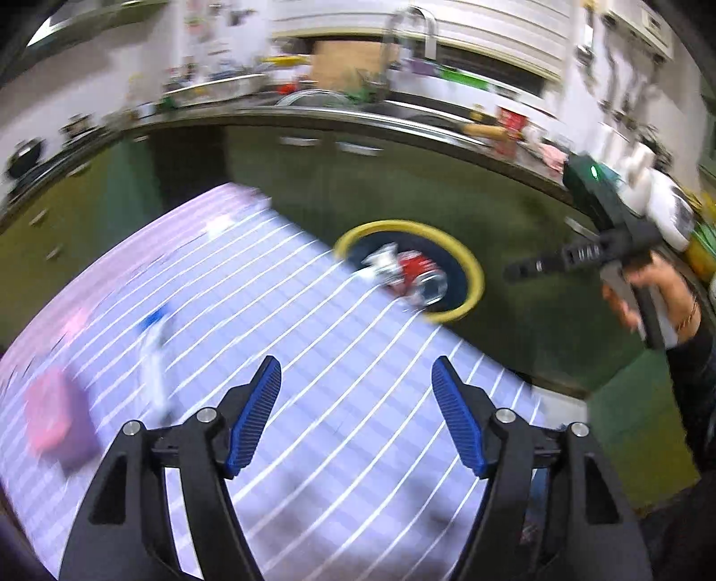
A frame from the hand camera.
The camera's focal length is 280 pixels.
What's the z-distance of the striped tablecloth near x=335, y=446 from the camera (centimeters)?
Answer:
approximately 18.7 cm
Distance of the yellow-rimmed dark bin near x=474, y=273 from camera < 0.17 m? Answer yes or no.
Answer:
no
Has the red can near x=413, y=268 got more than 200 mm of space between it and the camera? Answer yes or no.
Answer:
yes
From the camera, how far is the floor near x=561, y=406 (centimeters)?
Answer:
approximately 87.9 cm
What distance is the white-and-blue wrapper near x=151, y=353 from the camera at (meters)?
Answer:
approximately 0.217 m
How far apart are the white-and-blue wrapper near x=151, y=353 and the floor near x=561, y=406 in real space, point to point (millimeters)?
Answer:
approximately 1363 mm
